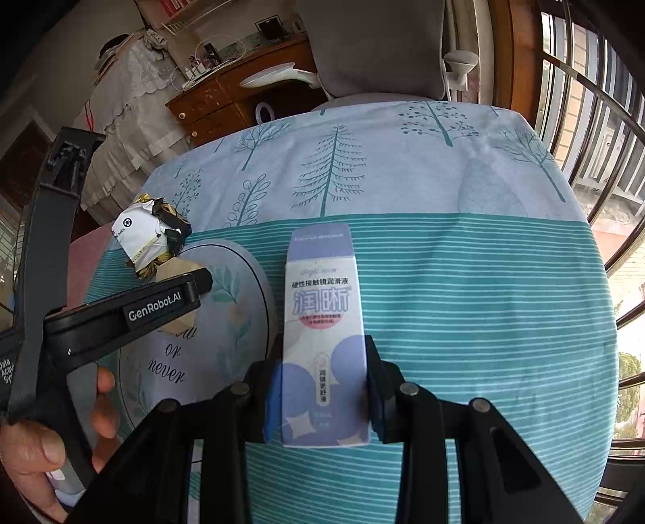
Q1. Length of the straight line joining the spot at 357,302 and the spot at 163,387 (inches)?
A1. 6.8 in

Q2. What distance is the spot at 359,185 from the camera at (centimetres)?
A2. 18.8 cm

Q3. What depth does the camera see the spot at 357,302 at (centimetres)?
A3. 10.5 cm

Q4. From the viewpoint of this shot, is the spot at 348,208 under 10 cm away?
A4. no

